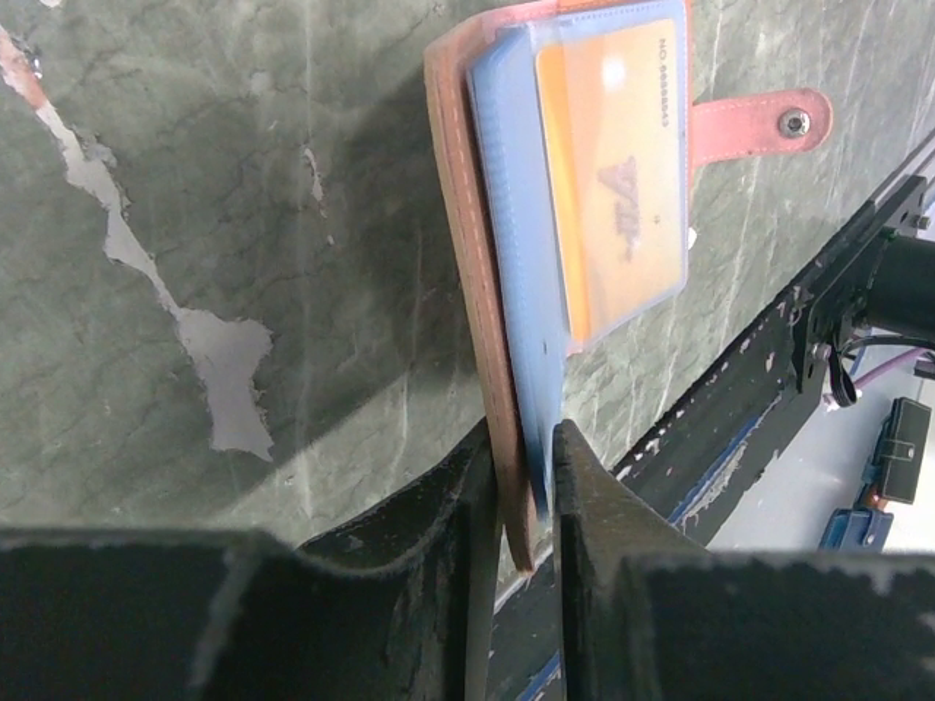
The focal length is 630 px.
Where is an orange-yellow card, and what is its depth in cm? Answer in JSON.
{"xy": [609, 76], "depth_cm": 17.3}
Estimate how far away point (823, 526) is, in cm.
60.0
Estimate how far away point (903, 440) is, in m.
0.633
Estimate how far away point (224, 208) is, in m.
0.118
